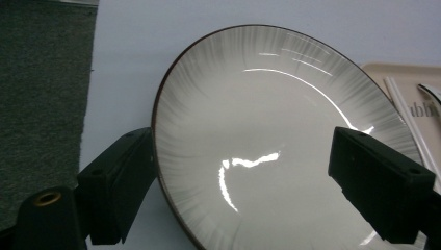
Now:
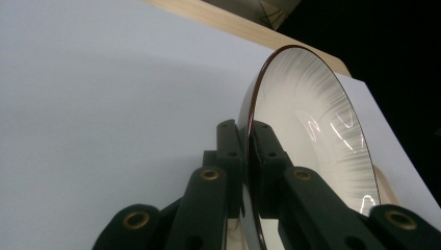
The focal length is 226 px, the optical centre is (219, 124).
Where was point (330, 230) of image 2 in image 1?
on the gripper
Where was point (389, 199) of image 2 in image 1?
out of view
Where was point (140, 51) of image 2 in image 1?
out of view
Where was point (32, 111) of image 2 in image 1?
[206, 17]
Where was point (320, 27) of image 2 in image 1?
out of view
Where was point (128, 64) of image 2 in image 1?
out of view
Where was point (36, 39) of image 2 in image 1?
out of view
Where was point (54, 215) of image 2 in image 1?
[245, 86]
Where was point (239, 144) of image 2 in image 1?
on the gripper
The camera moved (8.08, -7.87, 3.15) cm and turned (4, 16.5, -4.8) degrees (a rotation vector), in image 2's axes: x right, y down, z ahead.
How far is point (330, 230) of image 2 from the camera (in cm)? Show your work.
In image 1: it moves with the camera, so can't triangulate
Estimated depth ≈ 4.9 cm
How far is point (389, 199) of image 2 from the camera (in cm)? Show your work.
In image 1: out of view, so can't triangulate
Estimated depth ≈ 38.5 cm
